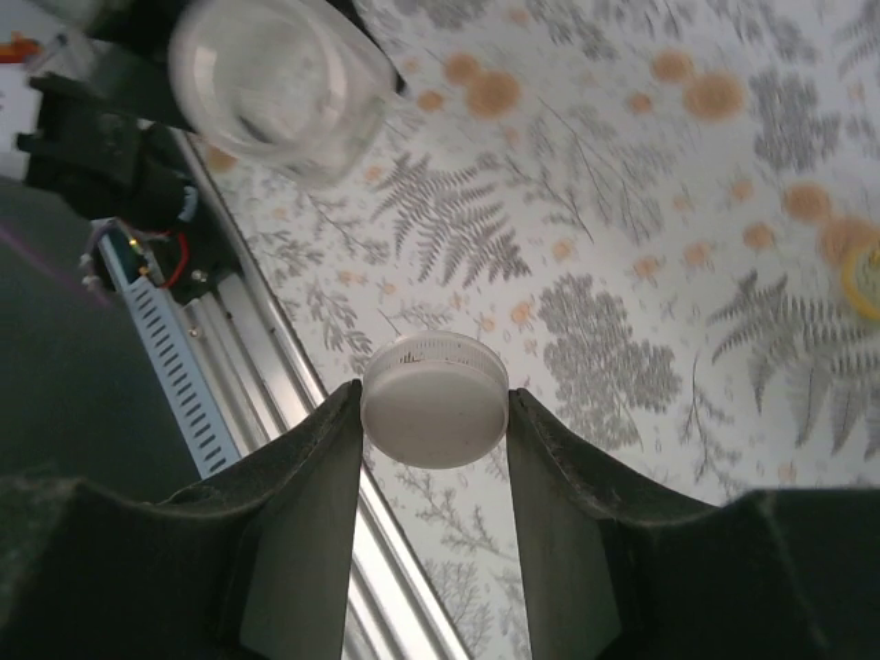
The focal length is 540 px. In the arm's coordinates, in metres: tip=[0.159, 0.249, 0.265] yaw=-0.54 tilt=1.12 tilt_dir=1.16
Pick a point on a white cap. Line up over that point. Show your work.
White cap: pixel (433, 399)
Going straight down, the gripper lands at: (436, 397)
Gap right in the image ≈ 0.002 m
Gap up in the image ≈ -0.001 m
Image right, in the arm's axes = (cos(yaw), sin(yaw)) = (cos(-0.54), sin(-0.54)) = (0.858, -0.514)
Image up, in the arm's axes = (-sin(yaw), cos(yaw)) = (0.514, 0.858)
Move = gap right × image right + gap up × image up = 0.002 × (0.858, -0.514) + (-0.001) × (0.514, 0.858) = (0.001, -0.002) m
Target = tip + move = (0.159, 0.249) + (0.001, -0.002) = (0.160, 0.247) m
Distance to move = √(0.001² + (-0.002)²) = 0.002 m
Lined up before moving (within 0.02 m)? 0.002 < 0.02, so yes
